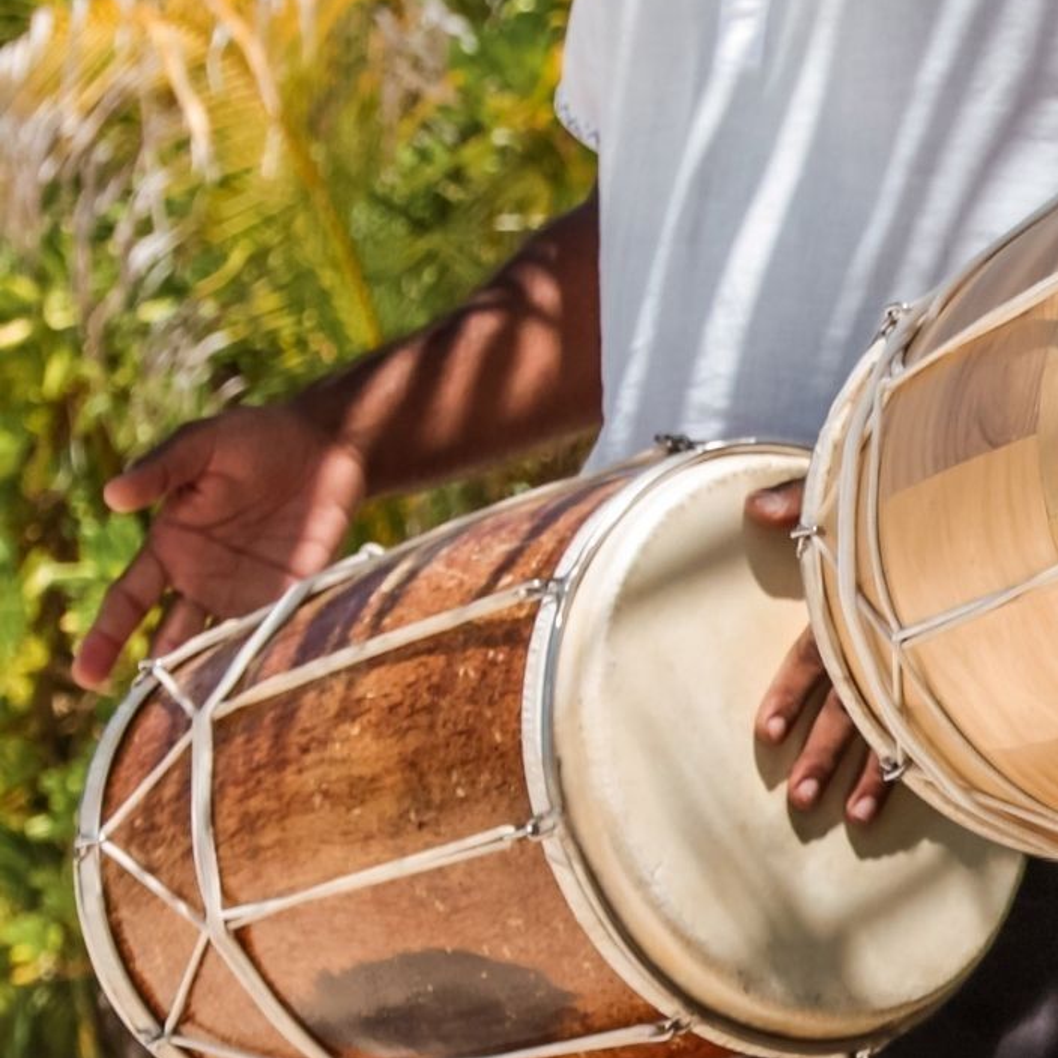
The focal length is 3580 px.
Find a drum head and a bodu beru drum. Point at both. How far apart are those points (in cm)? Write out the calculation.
Drum head: pixel (723, 789), depth ≈ 174.5 cm
Bodu beru drum: pixel (511, 821), depth ≈ 171.8 cm
Difference in the image plane ≈ 10.2 cm
Depth difference = 174.5 - 171.8 = 2.7 cm
Total distance = √(difference in the image plane² + depth difference²) = √(10.2² + 2.7²) = 10.6 cm
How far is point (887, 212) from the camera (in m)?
1.87
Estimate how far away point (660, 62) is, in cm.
195.0
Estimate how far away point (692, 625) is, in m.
1.76
